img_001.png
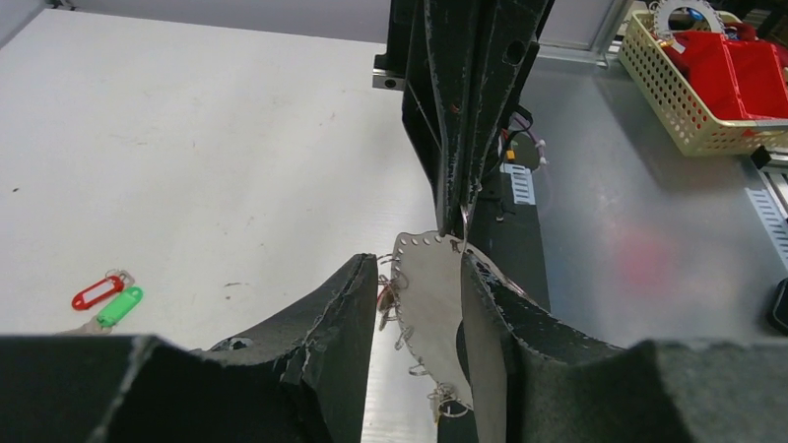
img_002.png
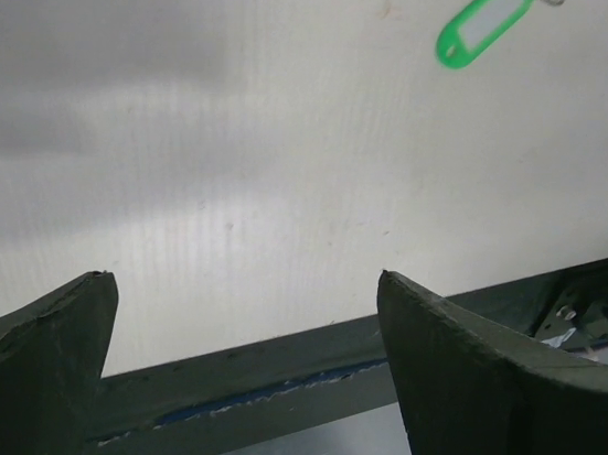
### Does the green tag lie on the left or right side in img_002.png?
Right.

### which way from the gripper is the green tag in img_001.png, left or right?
Left.

